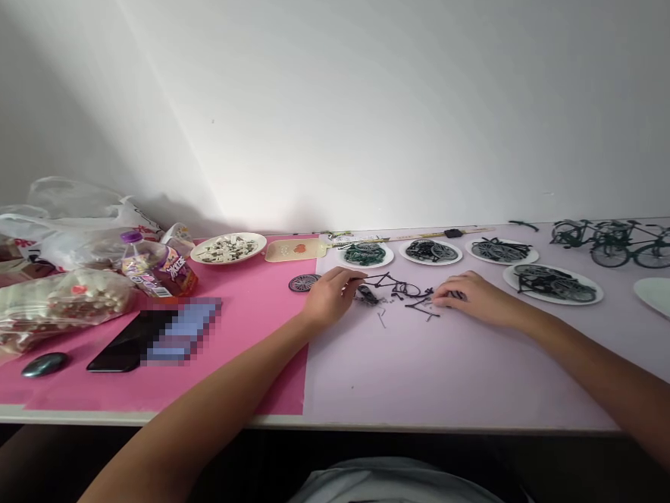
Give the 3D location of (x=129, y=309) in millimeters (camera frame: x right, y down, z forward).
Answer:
(-425, 158, 464)

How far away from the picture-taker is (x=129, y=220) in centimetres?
63.6

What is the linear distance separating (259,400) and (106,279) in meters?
0.451

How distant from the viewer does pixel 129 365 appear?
0.360 m

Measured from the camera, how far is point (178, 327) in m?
0.416

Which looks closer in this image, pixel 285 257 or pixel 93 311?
pixel 93 311

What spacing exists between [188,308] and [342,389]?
0.338 meters

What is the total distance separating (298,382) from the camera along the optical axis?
0.326 metres

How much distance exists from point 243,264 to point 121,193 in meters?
0.506

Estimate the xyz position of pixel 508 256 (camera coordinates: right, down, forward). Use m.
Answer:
(0.409, 0.016, 0.589)

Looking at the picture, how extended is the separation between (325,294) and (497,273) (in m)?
0.404

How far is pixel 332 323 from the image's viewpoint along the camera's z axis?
1.238 ft

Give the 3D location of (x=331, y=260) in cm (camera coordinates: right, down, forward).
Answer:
(-1.1, 3.3, 61.2)

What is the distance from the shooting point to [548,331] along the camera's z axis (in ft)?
1.043

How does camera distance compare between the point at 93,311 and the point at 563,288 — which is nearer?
the point at 93,311

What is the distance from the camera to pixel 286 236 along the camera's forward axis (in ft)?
2.505

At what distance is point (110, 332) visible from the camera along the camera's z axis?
432mm

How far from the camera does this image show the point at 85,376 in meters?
0.344

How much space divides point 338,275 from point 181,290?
0.357 metres

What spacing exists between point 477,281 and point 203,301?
52.1 centimetres
